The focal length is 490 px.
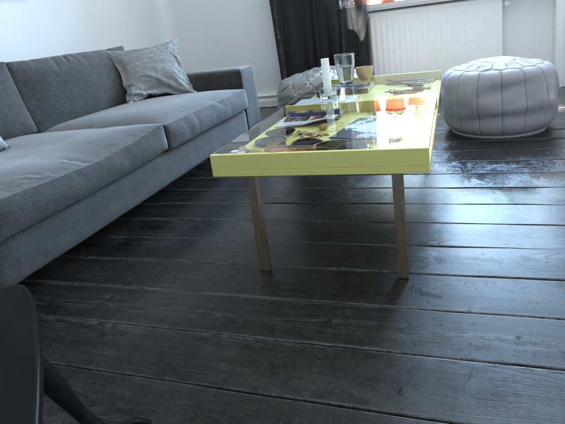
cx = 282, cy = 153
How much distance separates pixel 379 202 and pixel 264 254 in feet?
2.05

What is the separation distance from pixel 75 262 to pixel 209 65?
9.87 feet

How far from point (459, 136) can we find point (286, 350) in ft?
6.32

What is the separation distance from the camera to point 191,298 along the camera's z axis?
1.42 meters

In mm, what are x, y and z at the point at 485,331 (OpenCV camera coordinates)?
(466, 407, 1116)

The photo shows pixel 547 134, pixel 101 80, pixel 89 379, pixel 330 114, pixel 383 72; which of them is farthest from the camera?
pixel 330 114

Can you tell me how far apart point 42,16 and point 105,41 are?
58 cm

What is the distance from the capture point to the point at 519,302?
1.20 m

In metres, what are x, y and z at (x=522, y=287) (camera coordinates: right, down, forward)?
(0.62, 0.35, 1.26)

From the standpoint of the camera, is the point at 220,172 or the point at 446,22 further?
the point at 446,22

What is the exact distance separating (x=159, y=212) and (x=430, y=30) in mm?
2706

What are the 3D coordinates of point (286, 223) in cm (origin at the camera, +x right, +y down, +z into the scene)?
(1, 27, 185)

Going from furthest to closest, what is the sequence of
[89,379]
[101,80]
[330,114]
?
[330,114] → [101,80] → [89,379]

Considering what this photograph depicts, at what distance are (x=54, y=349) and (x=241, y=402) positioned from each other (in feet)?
1.87

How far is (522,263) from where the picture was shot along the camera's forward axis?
1.37 meters

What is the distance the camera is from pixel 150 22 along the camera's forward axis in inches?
162

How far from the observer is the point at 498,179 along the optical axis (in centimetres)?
201

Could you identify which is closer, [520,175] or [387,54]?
[520,175]

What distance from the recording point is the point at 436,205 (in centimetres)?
184

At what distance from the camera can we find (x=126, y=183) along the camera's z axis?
1960mm

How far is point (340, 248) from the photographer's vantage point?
160 centimetres

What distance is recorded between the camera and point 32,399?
507 millimetres

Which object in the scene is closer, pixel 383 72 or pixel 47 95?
pixel 47 95
